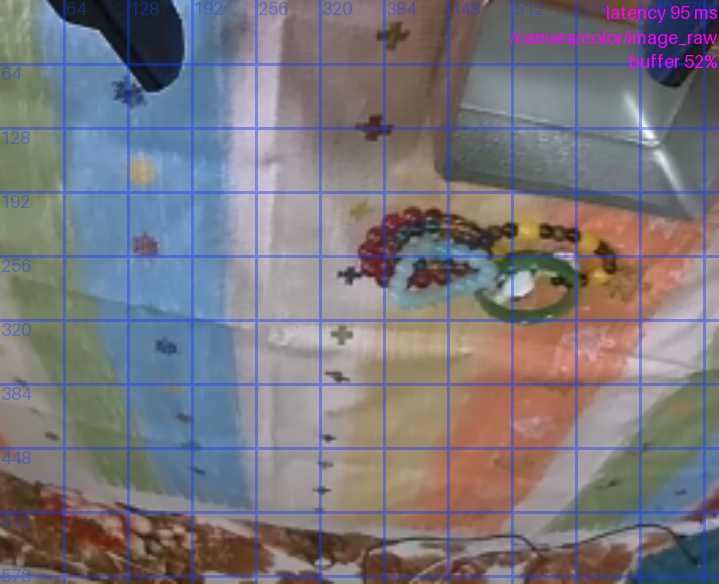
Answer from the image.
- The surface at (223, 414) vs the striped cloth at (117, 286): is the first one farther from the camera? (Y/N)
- Y.
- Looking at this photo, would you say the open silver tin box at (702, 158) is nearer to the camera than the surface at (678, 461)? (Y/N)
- Y.
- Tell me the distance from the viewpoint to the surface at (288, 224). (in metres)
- Roughly 0.356 m.
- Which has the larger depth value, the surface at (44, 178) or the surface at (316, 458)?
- The surface at (316, 458).
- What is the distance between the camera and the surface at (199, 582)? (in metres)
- Roughly 0.851 m.
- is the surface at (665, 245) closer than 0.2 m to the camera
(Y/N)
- N.
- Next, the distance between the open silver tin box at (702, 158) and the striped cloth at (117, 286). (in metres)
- Roughly 0.389 m.
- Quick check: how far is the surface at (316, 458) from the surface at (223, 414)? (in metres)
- Roughly 0.111 m.
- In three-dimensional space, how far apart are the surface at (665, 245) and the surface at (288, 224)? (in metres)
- Roughly 0.247 m.
